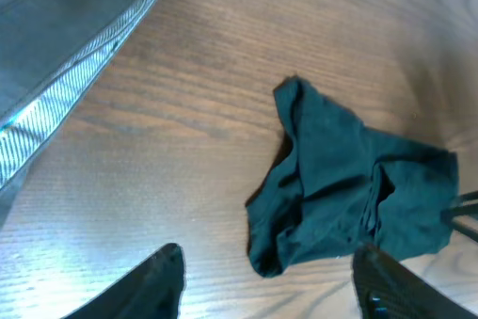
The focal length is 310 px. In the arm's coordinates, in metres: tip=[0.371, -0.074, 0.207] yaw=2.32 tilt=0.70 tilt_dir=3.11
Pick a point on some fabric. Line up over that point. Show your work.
Fabric: pixel (359, 188)
Where the gripper would land: (147, 189)
Offset right in the picture ≈ 0.230 m
Offset up in the picture ≈ -0.004 m
Picture right, in the arm's axes = (cos(yaw), sin(yaw)) = (cos(2.32), sin(2.32)) = (-0.681, 0.732)
Picture up, in the arm's axes = (-sin(yaw), cos(yaw)) = (-0.732, -0.681)
Move = offset right · picture right + offset up · picture up = 0.230 · (-0.681, 0.732) + (-0.004) · (-0.732, -0.681) = (-0.154, 0.171) m
Target = tip + move = (0.371, -0.074) + (-0.154, 0.171) = (0.217, 0.097) m
Length of the move = √((-0.154)² + 0.171²) = 0.230 m
Lined up already (within 0.02 m)? 0.230 ≥ 0.02, so no
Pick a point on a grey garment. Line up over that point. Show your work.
Grey garment: pixel (51, 27)
Where the gripper would land: (147, 189)
Offset right in the picture ≈ -0.070 m
Offset up in the picture ≈ 0.108 m
Picture right, in the arm's axes = (cos(yaw), sin(yaw)) = (cos(2.32), sin(2.32)) = (-0.681, 0.732)
Picture up, in the arm's axes = (-sin(yaw), cos(yaw)) = (-0.732, -0.681)
Move = offset right · picture right + offset up · picture up = -0.070 · (-0.681, 0.732) + 0.108 · (-0.732, -0.681) = (-0.031, -0.125) m
Target = tip + move = (0.371, -0.074) + (-0.031, -0.125) = (0.340, -0.199) m
Length of the move = √((-0.031)² + (-0.125)²) = 0.129 m
Lined up already (within 0.02 m)? 0.129 ≥ 0.02, so no
